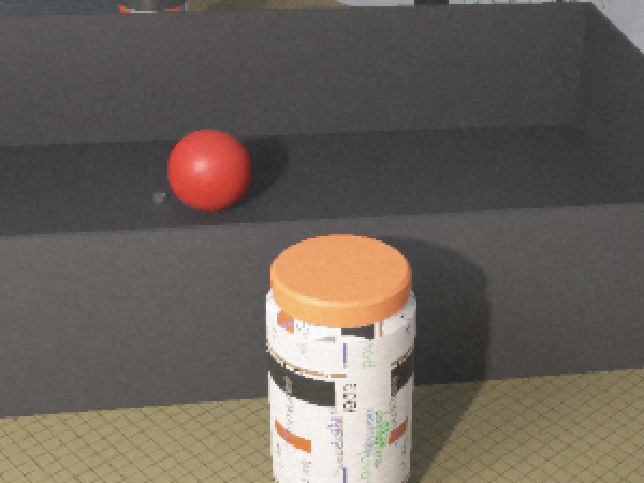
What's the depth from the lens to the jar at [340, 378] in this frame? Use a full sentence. The jar at [340, 378] has a depth from the camera of 547mm.
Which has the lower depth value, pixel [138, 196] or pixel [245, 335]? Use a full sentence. In the depth comparison of pixel [138, 196] and pixel [245, 335], the closer one is pixel [245, 335].
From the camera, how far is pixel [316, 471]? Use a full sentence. Pixel [316, 471] is at a depth of 577mm.
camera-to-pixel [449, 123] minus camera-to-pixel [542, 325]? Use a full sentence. Depth-wise, pixel [449, 123] exceeds pixel [542, 325] by 362mm.
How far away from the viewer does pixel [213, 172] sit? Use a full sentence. Relative to the camera, pixel [213, 172] sits at a depth of 876mm.
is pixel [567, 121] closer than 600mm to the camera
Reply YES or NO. NO
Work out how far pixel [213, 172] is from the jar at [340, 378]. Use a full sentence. The segment joining pixel [213, 172] and the jar at [340, 378] has a length of 362mm.
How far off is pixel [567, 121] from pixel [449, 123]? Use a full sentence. Measured in 3D, the distance from pixel [449, 123] to pixel [567, 121] is 115mm.
